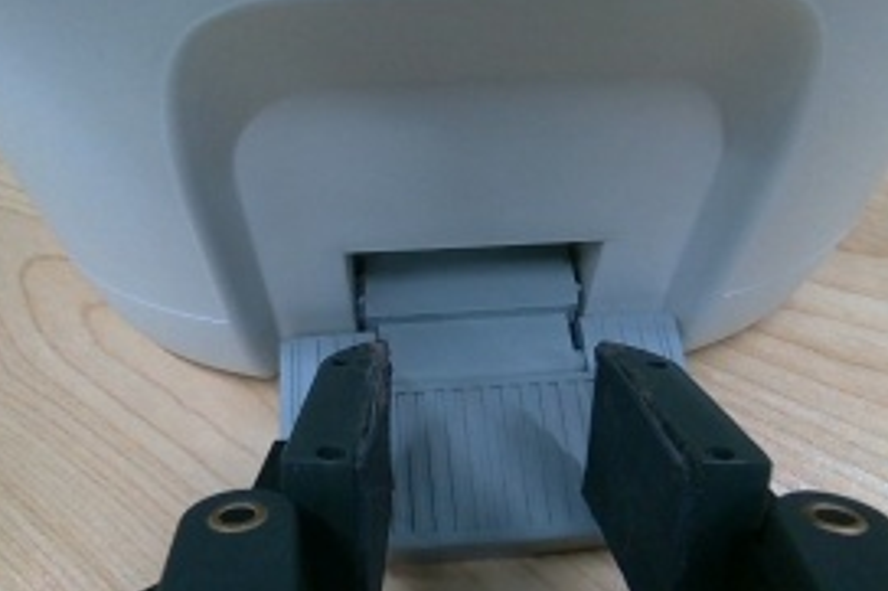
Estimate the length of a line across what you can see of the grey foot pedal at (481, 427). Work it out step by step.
Actual size ≈ 3.7 cm
Edge pixels: (481, 308), (481, 553)
Size in pixels = 553 − 308 = 245 px
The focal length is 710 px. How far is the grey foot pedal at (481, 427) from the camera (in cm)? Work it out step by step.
Distance from the camera = focal length × actual size ÷ size in pixels = 710 × 3.7 ÷ 245 = 10.7 cm
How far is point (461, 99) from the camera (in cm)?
8.4
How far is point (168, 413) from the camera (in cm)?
13.1
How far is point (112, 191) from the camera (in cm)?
9.1
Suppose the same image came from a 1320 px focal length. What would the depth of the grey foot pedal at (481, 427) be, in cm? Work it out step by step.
Distance from the camera = focal length × actual size ÷ size in pixels = 1320 × 3.7 ÷ 245 = 19.9 cm
